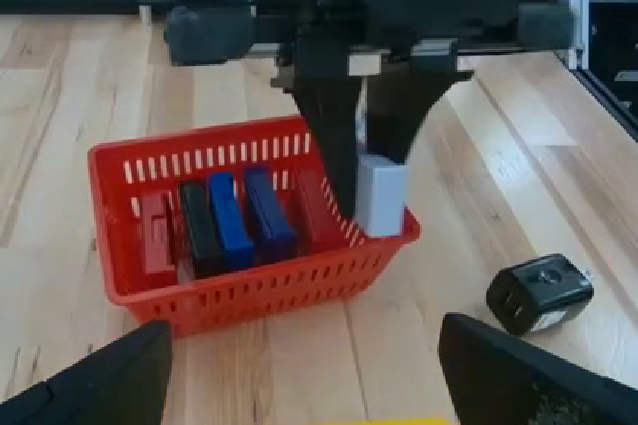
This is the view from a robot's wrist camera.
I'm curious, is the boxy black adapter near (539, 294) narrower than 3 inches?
Yes
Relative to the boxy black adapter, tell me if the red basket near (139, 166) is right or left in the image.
Left
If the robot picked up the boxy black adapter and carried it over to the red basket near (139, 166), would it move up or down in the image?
Up
